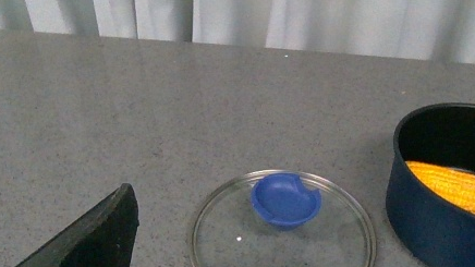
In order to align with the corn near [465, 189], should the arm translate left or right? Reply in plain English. To grasp the corn near [465, 189], the jaws have to slide right.
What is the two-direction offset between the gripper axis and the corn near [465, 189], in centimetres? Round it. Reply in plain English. To center the corn near [465, 189] on the tool axis, the gripper moves 18 cm right and 20 cm down.
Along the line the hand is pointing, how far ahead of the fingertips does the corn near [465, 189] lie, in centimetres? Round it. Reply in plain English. The forward distance from the fingertips along the gripper's axis to the corn near [465, 189] is 24 cm.
